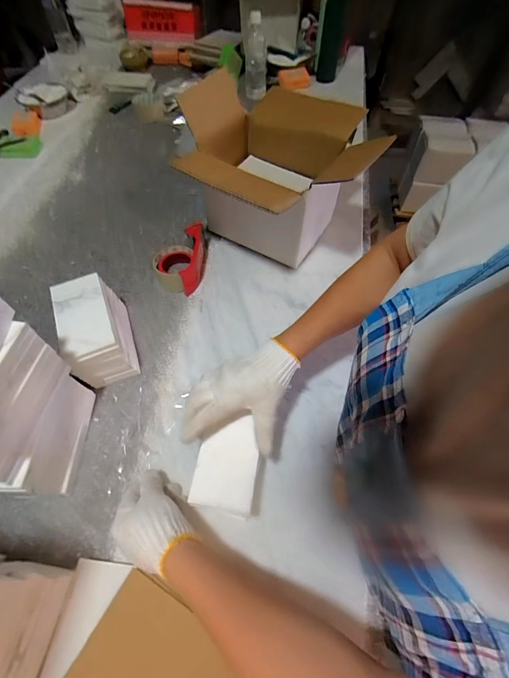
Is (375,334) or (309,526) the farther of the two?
(309,526)

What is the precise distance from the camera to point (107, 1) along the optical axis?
1527 mm

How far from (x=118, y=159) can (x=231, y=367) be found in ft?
2.773

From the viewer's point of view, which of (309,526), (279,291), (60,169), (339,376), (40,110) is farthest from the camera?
(40,110)

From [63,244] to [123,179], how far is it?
24.1 cm

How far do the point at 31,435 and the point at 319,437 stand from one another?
378mm

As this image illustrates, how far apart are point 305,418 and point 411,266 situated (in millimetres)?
294

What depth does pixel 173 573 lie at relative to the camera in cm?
30.0

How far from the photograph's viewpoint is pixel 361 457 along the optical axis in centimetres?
22.4

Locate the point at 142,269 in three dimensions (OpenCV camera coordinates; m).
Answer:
(-0.238, -0.148, 0.691)

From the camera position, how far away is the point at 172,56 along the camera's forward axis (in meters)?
1.398

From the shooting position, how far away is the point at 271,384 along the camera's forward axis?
40.3 centimetres

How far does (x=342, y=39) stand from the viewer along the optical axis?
1.297 m

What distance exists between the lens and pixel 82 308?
1.665ft

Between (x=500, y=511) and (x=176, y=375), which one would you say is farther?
(x=176, y=375)

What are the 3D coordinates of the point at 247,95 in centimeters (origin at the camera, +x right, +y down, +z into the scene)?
(-2.6, -89.2, 118.9)

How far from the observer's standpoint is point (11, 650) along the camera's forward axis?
0.998ft

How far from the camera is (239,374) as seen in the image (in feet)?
1.360

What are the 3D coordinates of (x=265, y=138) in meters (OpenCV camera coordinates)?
(0.023, -0.425, 0.689)

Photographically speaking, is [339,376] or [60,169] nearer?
[339,376]

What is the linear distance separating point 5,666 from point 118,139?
1192 mm

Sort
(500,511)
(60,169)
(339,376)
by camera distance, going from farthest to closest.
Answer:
(60,169)
(339,376)
(500,511)

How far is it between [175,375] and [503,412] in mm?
464
